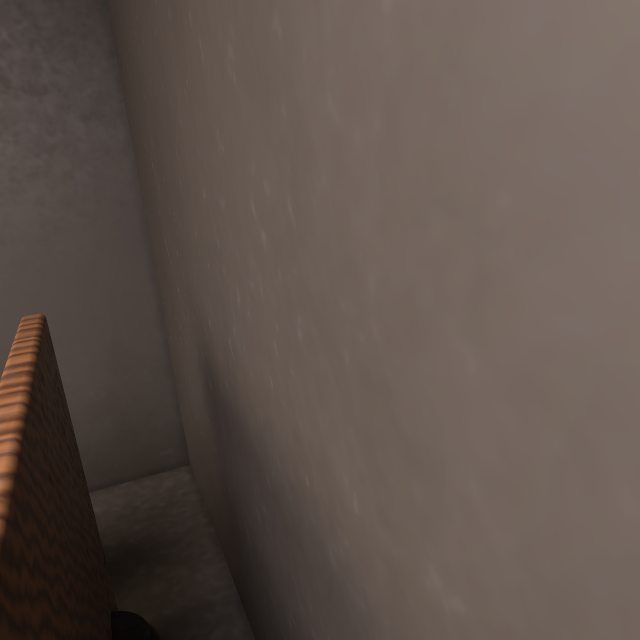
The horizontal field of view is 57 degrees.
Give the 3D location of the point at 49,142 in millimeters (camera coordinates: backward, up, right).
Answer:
(-2285, 689, -1050)

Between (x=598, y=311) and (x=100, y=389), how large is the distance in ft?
8.46

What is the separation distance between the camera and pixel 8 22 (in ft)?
7.02

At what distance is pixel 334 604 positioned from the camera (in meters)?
0.86

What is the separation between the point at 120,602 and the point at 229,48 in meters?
1.90

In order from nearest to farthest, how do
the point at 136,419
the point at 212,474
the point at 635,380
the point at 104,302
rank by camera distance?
the point at 635,380
the point at 212,474
the point at 104,302
the point at 136,419

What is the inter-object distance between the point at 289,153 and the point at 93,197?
1974 mm

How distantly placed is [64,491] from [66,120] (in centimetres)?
165.8

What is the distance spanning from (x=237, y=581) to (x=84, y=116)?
71.77 inches

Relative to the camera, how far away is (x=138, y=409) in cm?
268.3

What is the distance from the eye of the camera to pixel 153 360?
8.701 ft

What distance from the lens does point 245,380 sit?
1.15 metres

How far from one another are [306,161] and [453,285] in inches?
10.84

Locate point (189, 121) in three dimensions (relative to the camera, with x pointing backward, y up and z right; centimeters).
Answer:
(-116.4, 39.3, -25.8)

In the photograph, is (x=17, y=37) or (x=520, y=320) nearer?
(x=520, y=320)

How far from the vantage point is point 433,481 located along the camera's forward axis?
0.49 meters

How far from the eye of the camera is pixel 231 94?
834 mm

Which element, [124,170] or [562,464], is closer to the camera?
[562,464]

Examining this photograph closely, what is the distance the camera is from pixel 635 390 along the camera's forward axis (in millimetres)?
275

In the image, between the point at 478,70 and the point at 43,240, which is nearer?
the point at 478,70

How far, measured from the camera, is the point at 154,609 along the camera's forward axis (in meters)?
1.98

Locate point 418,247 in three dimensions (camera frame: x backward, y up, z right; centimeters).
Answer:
(-43.5, 5.4, 7.3)

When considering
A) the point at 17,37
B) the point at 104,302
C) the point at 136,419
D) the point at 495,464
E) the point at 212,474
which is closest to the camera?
the point at 495,464
